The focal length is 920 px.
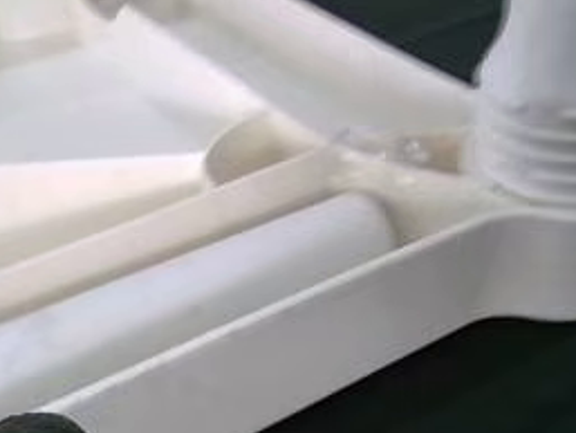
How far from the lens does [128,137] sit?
1.039 feet

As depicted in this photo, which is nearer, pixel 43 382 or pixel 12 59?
pixel 43 382

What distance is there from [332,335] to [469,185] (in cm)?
5.1

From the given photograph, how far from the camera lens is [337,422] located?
0.22 meters

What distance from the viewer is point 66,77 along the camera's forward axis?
363 millimetres

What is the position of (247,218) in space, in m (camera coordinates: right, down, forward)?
(-0.010, 0.001, 0.240)

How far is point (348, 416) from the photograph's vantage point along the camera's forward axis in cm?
21.9

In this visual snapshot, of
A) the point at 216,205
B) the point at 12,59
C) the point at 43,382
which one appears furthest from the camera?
the point at 12,59

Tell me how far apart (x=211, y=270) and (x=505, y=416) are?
0.08 m

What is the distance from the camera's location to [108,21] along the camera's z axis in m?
0.37

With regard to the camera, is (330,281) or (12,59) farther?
(12,59)

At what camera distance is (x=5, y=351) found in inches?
7.85

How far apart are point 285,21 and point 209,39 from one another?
0.04 m

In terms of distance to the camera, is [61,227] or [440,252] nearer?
[440,252]

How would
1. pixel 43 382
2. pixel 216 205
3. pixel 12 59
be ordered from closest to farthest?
pixel 43 382 < pixel 216 205 < pixel 12 59

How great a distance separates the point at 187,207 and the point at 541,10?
97mm

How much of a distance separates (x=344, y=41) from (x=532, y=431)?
0.17 meters

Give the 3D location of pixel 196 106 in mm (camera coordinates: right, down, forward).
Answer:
(-31, -37, 321)

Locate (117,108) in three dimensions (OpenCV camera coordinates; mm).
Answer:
(-60, -38, 336)

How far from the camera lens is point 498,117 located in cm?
21.4

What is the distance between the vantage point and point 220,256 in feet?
0.74

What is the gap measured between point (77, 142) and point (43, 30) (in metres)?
0.10

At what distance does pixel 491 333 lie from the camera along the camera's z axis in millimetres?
239
